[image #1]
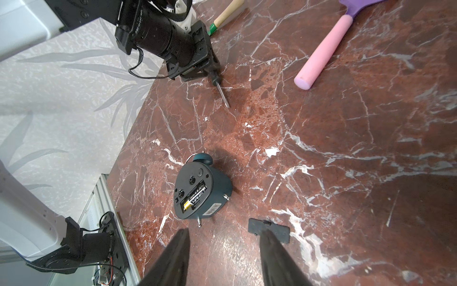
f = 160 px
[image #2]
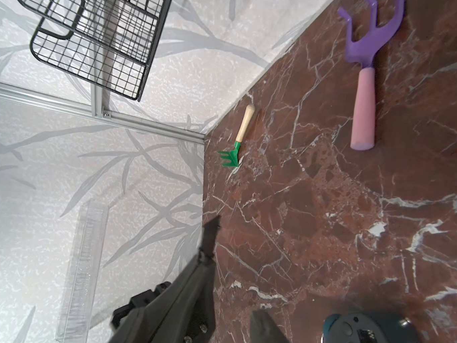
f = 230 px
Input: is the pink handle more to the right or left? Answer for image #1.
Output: Right.
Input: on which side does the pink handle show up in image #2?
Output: Right.
